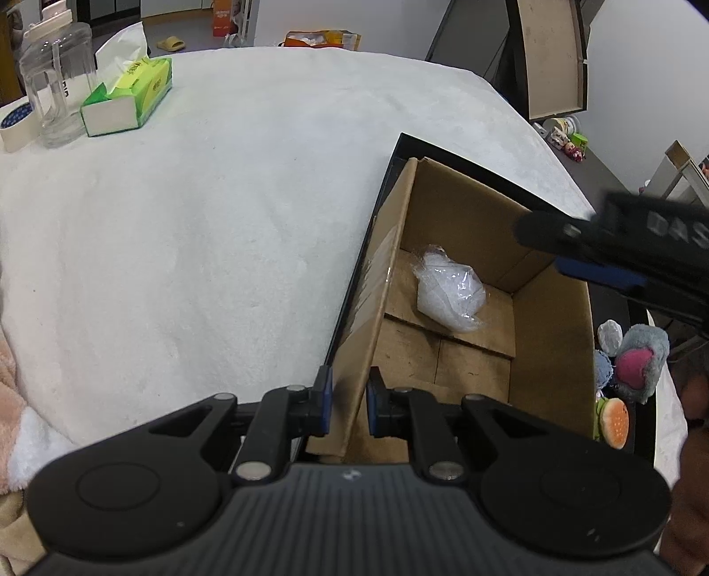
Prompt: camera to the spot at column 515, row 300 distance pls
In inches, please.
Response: approx. 11.2 in

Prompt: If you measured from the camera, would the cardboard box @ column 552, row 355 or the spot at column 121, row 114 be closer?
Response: the cardboard box @ column 552, row 355

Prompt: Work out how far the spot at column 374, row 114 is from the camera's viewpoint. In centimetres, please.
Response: approx. 42.0 cm

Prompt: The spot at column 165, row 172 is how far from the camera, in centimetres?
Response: approx. 29.1 cm

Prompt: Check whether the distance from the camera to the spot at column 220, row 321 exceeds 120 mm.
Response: yes

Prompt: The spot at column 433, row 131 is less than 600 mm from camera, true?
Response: yes

